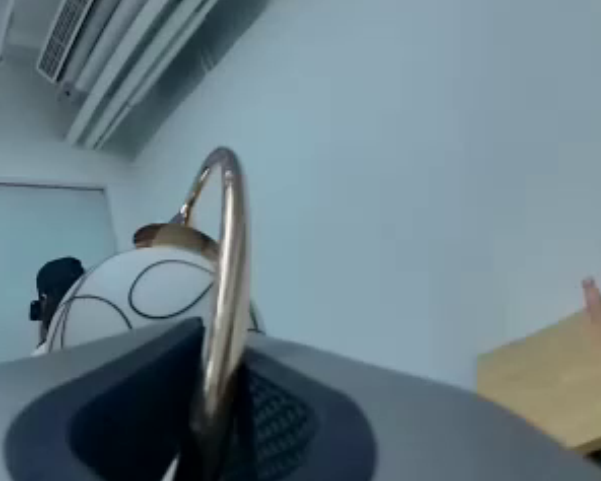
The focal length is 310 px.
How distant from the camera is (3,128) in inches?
51.83

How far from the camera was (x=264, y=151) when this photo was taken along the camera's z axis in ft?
5.025

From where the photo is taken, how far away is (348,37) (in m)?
1.248

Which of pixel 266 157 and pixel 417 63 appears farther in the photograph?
pixel 266 157

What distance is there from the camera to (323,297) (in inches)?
57.10

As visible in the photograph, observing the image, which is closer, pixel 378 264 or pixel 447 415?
pixel 447 415

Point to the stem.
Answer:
(214,406)

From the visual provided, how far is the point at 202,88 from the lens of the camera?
1707 millimetres

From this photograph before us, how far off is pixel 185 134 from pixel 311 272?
118.9cm

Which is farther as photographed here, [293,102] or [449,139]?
[293,102]

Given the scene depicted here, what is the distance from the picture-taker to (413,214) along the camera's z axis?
1.238m

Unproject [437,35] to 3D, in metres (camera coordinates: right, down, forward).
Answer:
(0.604, -0.774, 1.079)

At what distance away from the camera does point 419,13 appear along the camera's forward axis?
1.091 meters

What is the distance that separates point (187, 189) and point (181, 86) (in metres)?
0.738

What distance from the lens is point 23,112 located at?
1.445 metres

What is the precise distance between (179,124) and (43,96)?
1.171m

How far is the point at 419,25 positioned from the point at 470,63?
0.879ft

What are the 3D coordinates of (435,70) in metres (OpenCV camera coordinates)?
(0.570, -0.633, 1.111)
